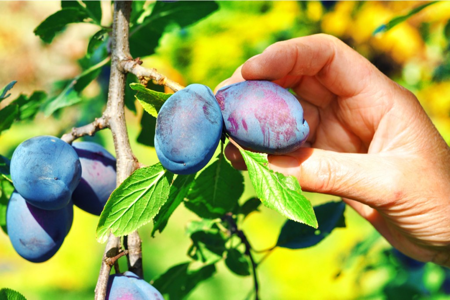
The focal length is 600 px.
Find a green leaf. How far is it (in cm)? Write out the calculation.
Location: (134, 201)
Opposite edges: (97, 239), (166, 170)
Size in the image = sqrt((166 - 97)**2 + (239 - 170)**2) = 98 px
Actual size ~ 4.5 cm
Distance from the camera = focal length * actual size / size in the image = 600 * 4.5 / 98 = 27.6 cm
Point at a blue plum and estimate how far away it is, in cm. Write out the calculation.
Location: (263, 116)
Opposite edges: (217, 92), (305, 139)
Size in the image = sqrt((305 - 217)**2 + (139 - 92)**2) = 100 px
Actual size ~ 4.7 cm
Distance from the camera = focal length * actual size / size in the image = 600 * 4.7 / 100 = 28.2 cm
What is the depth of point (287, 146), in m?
0.289
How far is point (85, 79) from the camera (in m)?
0.396
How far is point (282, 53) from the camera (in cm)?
33.7
